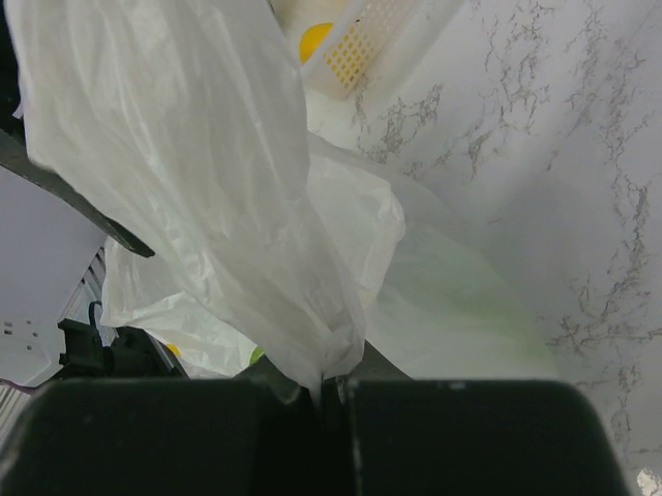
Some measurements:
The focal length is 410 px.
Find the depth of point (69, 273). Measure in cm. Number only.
78.0

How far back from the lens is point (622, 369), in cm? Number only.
29.5

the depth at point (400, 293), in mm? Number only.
388

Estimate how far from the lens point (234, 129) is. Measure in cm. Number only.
8.2

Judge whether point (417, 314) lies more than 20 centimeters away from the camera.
Yes

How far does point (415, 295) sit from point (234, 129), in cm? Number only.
33.0

